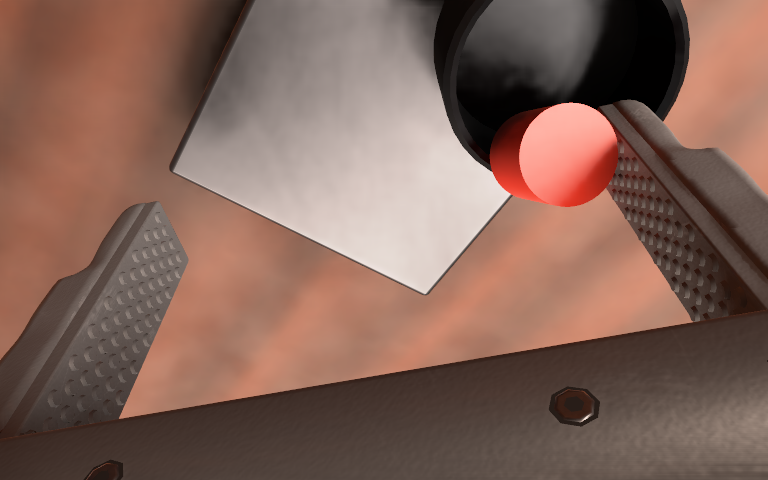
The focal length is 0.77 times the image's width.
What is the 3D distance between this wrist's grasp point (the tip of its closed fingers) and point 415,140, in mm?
29

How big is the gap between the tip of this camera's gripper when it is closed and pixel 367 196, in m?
0.032

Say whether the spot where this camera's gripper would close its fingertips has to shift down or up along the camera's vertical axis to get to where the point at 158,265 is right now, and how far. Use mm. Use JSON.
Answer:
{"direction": "down", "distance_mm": 19}

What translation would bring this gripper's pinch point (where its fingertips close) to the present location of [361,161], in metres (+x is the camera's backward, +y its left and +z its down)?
(-0.025, 0.005, -0.010)

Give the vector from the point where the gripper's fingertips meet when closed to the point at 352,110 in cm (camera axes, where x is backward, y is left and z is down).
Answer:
(-1.6, 0.7, -2.3)

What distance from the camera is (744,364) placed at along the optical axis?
58 millimetres

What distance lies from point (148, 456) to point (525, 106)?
13.4 cm

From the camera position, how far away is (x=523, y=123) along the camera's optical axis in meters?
0.130

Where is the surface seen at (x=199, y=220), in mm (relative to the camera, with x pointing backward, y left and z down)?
(-225, 70, -7)

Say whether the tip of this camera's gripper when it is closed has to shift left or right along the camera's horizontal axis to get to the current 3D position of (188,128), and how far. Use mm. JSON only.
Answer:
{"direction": "left", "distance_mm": 55}

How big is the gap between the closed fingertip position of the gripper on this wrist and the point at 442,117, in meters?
0.033

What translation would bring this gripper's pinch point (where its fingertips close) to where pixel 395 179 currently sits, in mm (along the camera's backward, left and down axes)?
(-28, -5, -5)

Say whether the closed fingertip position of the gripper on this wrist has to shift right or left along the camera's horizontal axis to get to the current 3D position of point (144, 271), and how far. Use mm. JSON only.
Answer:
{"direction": "left", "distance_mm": 54}

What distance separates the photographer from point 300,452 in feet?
0.201

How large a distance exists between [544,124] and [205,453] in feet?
0.309

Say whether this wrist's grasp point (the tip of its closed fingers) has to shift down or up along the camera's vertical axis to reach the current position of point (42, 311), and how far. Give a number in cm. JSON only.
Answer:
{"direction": "down", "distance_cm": 2.8}

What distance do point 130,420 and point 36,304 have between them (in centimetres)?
21.0

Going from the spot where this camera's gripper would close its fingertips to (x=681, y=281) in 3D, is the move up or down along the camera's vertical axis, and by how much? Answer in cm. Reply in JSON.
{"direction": "down", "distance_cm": 2.1}

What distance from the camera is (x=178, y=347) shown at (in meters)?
0.262

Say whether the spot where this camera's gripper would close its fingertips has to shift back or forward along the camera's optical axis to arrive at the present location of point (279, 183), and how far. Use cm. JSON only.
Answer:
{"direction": "forward", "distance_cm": 2.8}
